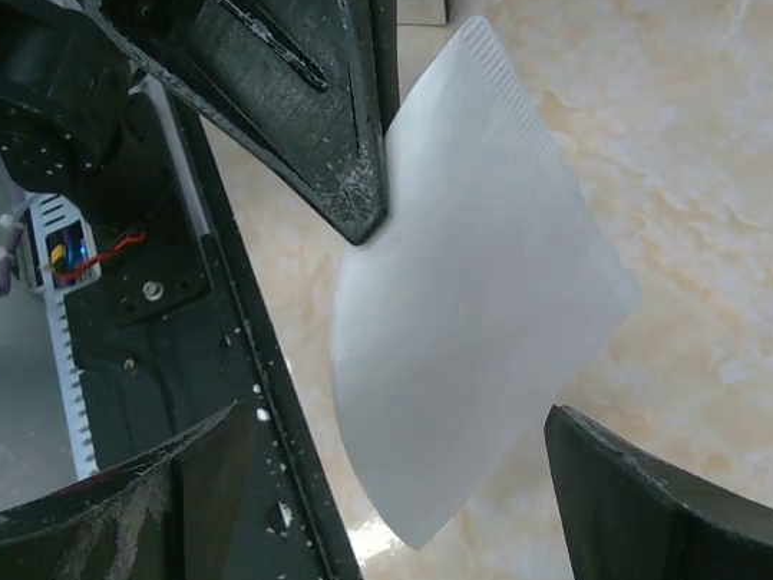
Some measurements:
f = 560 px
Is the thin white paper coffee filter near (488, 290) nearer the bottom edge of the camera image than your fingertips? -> No
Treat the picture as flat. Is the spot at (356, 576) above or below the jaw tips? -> Below
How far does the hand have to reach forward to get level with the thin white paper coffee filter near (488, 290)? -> 1.2 inches
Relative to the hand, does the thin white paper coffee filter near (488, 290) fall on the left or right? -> Right
